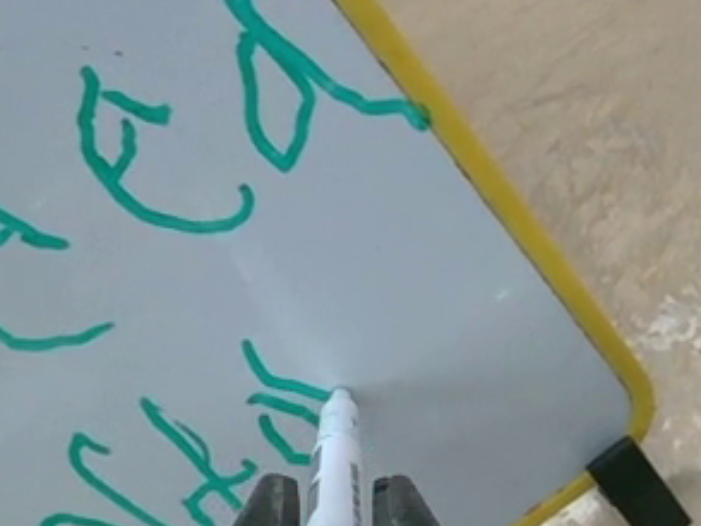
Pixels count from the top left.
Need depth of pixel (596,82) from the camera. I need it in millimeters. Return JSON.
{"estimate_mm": 331}

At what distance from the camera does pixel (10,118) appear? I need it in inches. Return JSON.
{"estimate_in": 6.9}

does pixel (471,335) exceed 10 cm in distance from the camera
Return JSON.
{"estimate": true}

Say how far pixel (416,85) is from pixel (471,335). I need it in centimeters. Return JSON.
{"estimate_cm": 5.9}

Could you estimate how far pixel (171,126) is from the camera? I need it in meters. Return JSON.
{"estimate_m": 0.184}

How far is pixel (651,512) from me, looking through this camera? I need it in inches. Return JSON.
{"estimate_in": 9.6}

